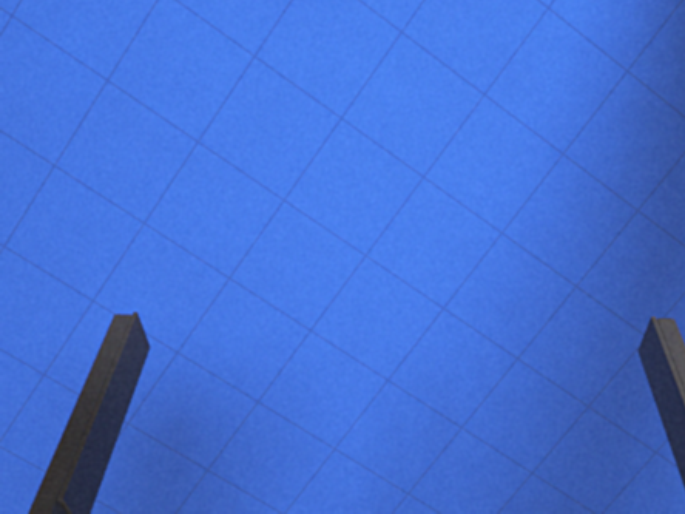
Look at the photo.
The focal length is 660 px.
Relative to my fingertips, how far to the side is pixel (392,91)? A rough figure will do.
About 2 mm to the left.
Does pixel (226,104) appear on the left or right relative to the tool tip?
Should be left.
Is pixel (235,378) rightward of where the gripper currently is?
nope
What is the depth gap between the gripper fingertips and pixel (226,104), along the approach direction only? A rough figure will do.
Something like 199 mm.
